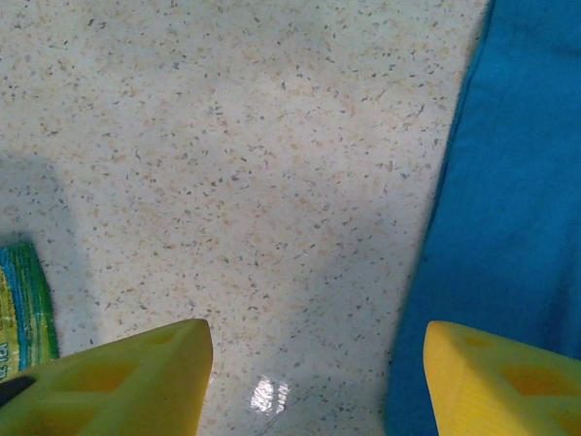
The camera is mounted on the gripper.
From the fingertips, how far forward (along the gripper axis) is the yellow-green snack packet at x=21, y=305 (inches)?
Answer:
3.4 inches
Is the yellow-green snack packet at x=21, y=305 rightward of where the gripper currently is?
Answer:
nope
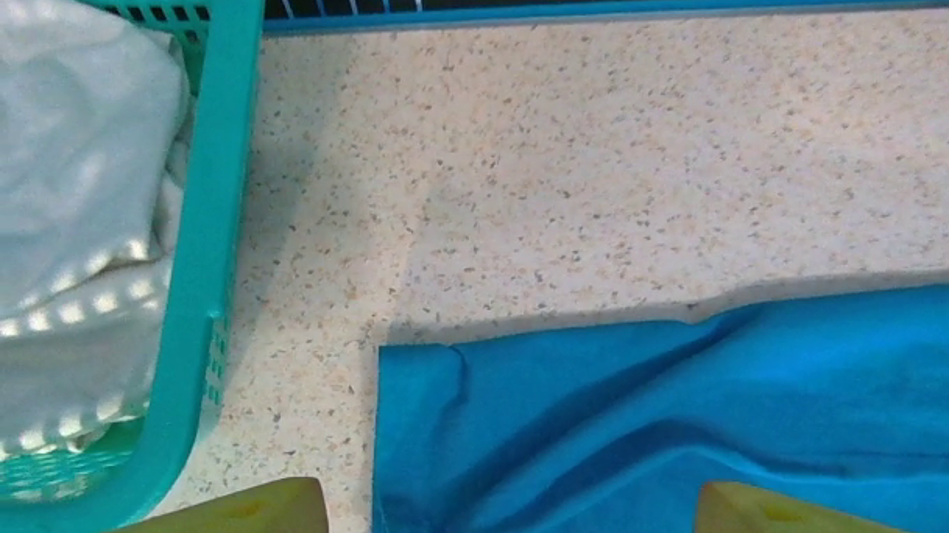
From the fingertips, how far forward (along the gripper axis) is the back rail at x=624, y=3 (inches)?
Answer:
12.5 inches
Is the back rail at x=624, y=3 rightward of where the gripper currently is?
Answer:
yep
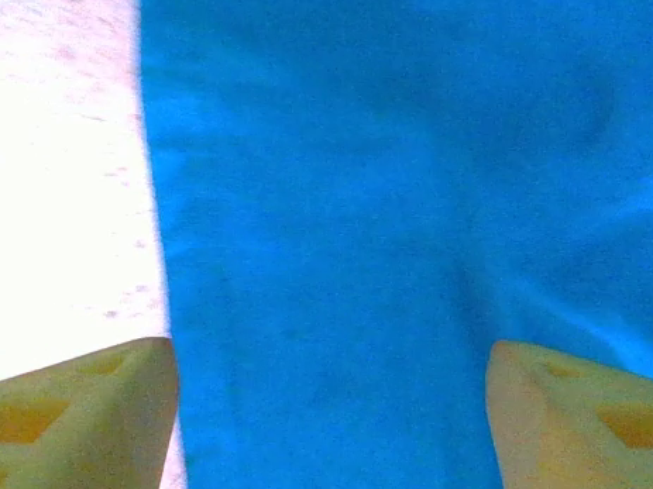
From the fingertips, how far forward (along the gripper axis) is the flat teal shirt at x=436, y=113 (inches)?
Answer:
2.9 inches
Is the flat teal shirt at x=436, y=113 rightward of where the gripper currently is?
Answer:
yep
